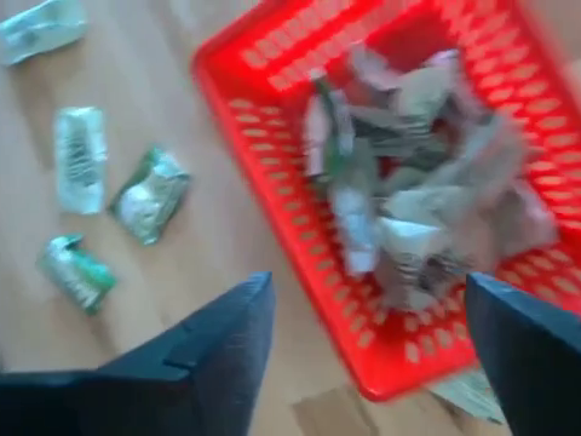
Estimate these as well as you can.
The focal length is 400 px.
What's the sideways direction that gets the gripper clear of the red basket at (401, 349)? left
Across the image, toward the red basket at (401, 349), which way does the white packet at (49, 26) need to go? Left or right? right
Looking at the picture, is the red basket at (401, 349) down or up from the white packet at (49, 26)? Just say which. down
